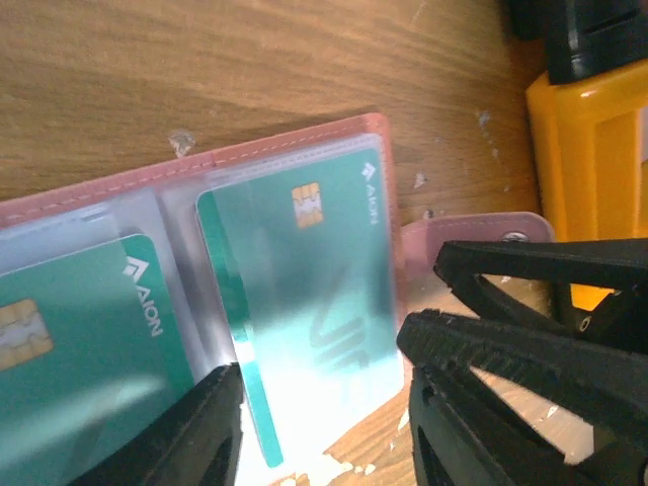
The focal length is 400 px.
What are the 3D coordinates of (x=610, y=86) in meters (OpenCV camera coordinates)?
(0.097, -0.054, 0.133)

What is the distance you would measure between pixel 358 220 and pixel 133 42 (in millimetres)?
70

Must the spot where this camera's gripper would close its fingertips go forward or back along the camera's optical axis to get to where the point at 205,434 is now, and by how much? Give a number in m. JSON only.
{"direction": "back", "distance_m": 0.020}

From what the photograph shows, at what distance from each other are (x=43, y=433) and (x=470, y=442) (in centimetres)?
7.7

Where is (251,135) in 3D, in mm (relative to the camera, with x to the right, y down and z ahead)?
(-18, -28, 100)

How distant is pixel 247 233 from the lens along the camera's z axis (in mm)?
95

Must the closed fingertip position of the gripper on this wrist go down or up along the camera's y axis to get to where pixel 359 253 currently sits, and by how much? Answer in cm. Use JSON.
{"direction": "up", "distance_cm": 3.2}

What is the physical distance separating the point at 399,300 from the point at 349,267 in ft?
0.106

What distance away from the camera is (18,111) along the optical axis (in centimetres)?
7.1

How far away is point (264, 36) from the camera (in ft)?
0.317

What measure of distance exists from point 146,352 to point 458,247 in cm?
10.3

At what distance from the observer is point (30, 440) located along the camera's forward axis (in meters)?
0.072

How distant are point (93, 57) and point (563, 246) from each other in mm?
138

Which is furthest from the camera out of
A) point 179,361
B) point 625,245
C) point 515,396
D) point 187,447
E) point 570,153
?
point 515,396

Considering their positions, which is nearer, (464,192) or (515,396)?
(464,192)

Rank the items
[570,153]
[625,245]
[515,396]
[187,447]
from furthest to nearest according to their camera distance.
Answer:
[515,396] → [570,153] → [625,245] → [187,447]

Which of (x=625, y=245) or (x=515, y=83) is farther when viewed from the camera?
(x=515, y=83)

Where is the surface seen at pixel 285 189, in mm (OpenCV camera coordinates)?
(-9, -14, 99)

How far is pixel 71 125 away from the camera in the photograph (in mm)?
76

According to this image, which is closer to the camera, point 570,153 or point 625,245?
point 625,245

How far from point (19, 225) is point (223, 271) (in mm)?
39

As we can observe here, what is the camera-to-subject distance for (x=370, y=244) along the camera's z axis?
0.397 ft

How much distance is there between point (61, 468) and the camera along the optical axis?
7.7 cm

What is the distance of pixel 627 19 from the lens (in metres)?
0.123

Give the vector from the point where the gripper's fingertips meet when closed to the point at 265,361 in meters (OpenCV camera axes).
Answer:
(-0.016, -0.004, 0.011)

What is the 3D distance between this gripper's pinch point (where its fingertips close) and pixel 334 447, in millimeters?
65

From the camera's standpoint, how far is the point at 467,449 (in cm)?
6.5
